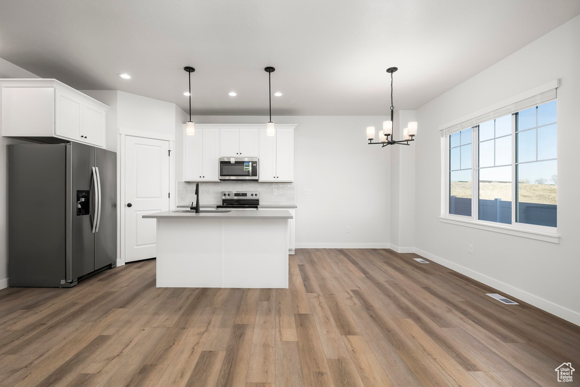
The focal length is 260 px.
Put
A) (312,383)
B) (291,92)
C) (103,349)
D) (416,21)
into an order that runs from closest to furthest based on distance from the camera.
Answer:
(312,383) < (103,349) < (416,21) < (291,92)

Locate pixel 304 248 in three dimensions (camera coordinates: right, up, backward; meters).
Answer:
(0.30, -1.13, -5.37)

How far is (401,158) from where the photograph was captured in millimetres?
5023

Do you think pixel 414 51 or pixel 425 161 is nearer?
pixel 414 51

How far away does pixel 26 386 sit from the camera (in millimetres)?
1517

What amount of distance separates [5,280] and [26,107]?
2072 mm

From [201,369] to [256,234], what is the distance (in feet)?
5.24

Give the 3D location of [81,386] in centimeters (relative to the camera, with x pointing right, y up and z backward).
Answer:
(-121, -112, -152)

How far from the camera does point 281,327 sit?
2215 millimetres

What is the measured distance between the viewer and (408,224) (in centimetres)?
505

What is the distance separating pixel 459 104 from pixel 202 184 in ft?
15.3

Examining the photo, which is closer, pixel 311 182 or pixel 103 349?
pixel 103 349

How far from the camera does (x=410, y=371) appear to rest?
1.67 metres

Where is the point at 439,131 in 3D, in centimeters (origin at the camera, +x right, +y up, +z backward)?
(244, 101, -428)

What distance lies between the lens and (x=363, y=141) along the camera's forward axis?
5.42 m

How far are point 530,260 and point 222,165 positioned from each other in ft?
15.1

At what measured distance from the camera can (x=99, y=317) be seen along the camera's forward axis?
2383 millimetres

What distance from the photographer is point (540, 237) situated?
2.61 metres

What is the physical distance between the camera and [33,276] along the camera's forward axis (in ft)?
10.2

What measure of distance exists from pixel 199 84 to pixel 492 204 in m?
4.35

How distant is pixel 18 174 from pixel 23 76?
1.33 m

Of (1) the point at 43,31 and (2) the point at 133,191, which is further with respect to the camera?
(2) the point at 133,191

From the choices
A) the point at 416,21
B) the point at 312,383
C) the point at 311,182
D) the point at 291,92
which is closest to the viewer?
the point at 312,383
